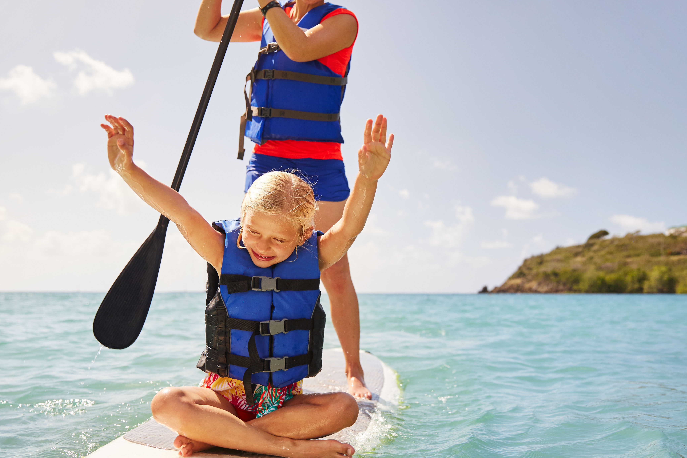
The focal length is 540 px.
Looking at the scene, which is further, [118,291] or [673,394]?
[673,394]

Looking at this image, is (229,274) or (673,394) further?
(673,394)

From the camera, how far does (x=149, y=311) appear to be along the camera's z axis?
43.1 ft

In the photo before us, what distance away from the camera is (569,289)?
49.5 m

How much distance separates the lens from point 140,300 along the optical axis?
9.39 ft

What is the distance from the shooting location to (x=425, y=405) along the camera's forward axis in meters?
3.36

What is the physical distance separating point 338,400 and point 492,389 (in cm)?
203

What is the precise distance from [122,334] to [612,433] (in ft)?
8.37

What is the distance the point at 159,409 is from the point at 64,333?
6902mm

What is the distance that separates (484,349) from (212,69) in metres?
4.63

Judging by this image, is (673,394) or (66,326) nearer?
(673,394)

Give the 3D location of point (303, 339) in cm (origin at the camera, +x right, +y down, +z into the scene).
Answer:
(-17, 48, 235)

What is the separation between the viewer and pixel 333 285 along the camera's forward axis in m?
3.25

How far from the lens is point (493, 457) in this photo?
90.6 inches

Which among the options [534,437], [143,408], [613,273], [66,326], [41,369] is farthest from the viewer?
[613,273]

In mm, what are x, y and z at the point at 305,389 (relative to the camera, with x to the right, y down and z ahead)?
(-217, 927, 3083)

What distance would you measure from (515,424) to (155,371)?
10.00 feet

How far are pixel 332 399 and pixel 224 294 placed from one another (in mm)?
637

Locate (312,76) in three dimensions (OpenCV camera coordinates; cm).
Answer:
(-17, -85, 309)

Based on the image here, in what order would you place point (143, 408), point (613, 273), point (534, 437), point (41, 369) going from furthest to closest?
point (613, 273), point (41, 369), point (143, 408), point (534, 437)

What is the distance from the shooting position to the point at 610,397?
3552 mm

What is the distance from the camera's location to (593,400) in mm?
3476

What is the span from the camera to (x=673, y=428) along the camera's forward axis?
2.73 m
